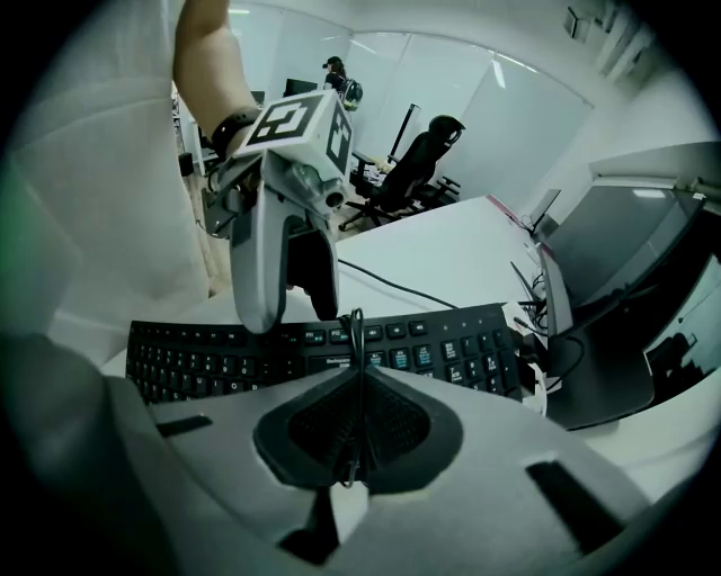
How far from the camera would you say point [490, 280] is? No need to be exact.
~17 in

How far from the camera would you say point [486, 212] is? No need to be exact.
~35 in

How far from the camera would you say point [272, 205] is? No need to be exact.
~4 in

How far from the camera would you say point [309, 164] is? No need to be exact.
~4 in

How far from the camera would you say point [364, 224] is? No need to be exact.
~66 in

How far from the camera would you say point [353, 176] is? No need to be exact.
~48 in

